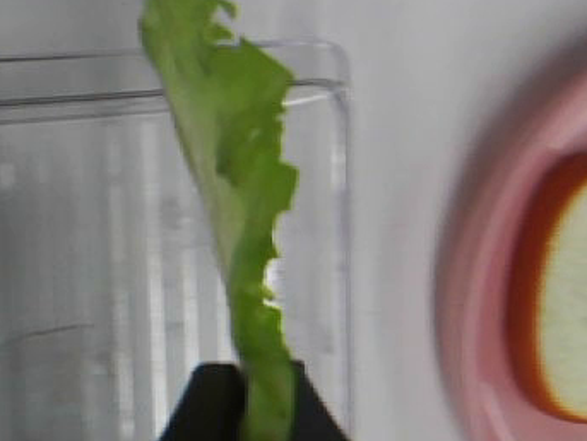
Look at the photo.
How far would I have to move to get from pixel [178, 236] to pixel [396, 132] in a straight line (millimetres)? 84 millimetres.
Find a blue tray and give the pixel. Blue tray not visible.
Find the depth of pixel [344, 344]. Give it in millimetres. 299 millimetres.
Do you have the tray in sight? Yes.
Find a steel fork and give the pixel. Steel fork not found.
